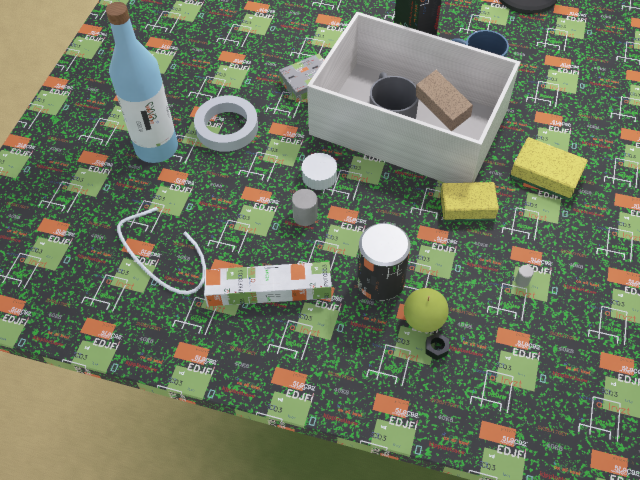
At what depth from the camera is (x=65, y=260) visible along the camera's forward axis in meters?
1.221

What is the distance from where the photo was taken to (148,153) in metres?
1.309

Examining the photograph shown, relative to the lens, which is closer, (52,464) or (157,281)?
(157,281)

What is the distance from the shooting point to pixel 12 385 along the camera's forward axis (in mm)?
1897

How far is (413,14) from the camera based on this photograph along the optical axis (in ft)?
4.390

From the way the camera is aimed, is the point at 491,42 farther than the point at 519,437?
Yes

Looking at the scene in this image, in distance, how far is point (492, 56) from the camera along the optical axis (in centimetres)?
129.5

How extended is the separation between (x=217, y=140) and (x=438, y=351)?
52.8 cm

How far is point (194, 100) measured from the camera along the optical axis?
1409mm

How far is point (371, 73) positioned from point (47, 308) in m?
0.712

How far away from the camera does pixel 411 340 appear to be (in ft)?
3.725

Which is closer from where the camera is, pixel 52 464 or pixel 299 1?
pixel 299 1

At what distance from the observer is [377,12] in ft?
5.039

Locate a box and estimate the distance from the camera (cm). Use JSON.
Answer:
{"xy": [267, 284], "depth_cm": 115.1}

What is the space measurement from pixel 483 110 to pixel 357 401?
0.601m

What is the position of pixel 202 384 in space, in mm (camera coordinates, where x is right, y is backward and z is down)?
(-169, -1101, 208)

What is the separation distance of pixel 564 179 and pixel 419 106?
0.296 metres

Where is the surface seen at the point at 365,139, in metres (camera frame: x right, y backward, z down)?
(0.077, -1.302, -0.171)
